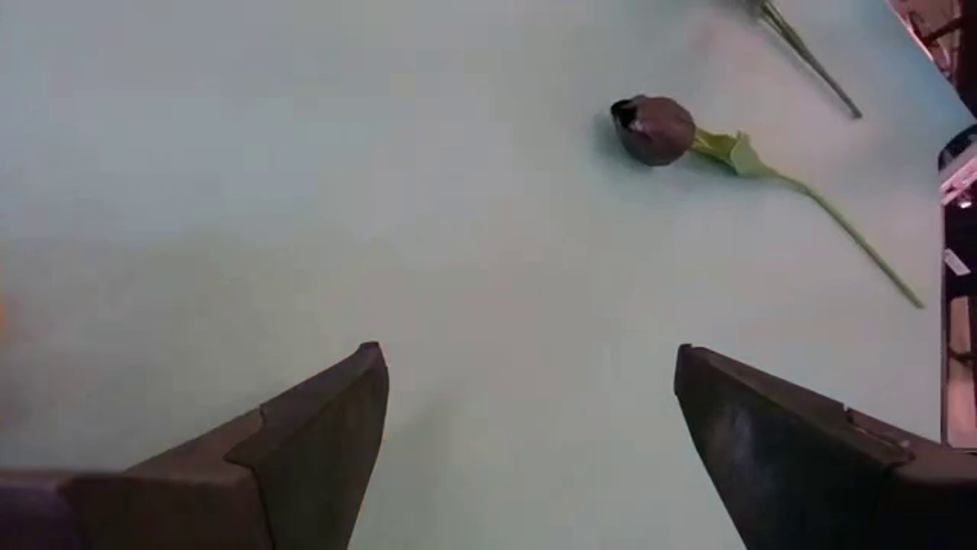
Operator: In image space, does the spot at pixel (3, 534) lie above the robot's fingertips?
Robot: no
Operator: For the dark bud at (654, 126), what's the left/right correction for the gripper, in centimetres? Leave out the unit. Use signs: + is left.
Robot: -7.1
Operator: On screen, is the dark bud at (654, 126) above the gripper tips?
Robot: yes
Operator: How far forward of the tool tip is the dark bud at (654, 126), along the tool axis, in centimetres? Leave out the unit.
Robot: 16.6
